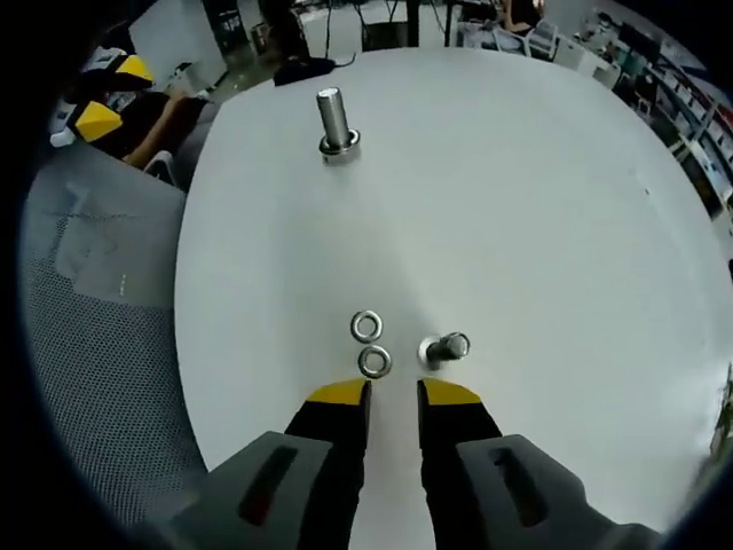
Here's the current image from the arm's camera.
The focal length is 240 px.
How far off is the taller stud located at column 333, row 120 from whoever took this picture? 157mm
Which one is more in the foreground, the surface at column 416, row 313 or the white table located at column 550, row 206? the surface at column 416, row 313
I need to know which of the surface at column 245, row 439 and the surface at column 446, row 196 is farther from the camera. the surface at column 446, row 196
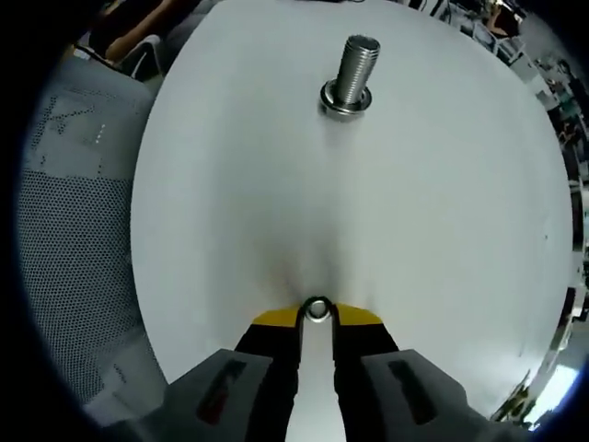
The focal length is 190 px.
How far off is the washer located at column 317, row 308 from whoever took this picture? 121mm
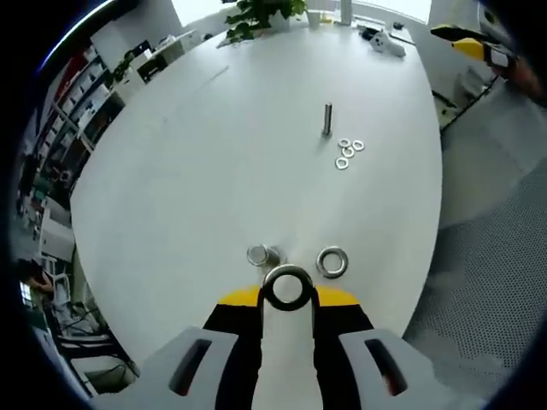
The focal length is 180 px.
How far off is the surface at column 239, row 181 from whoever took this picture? 244mm
